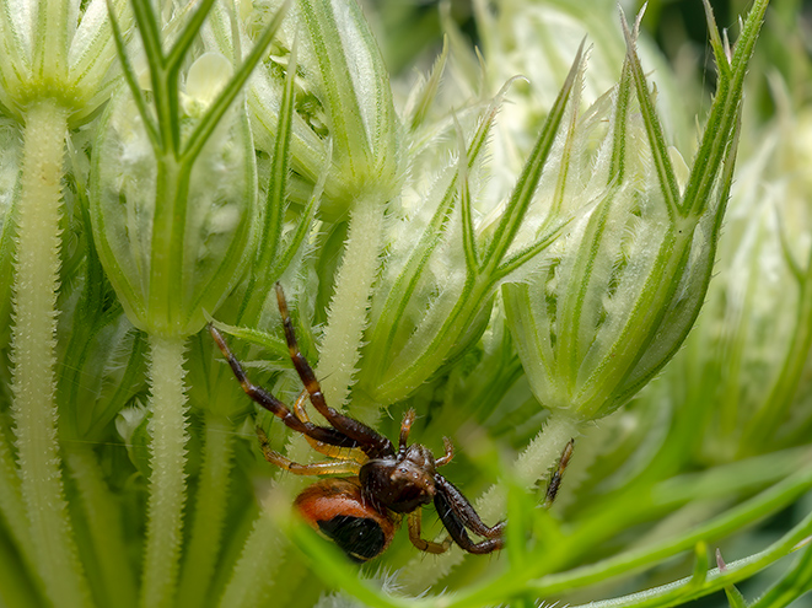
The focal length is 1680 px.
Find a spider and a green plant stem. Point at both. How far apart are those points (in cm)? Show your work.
Spider: at (369, 471), depth ≈ 5.4 cm
Green plant stem: at (41, 396), depth ≈ 5.1 cm
Offset across the image ≈ 1.0 cm
Depth offset = 5.4 - 5.1 = 0.3 cm
Total distance = √(offset across the image² + depth offset²) = √(1.0² + 0.3²) = 1.0 cm
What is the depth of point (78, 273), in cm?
5.1
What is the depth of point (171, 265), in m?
0.05
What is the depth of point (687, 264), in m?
0.05
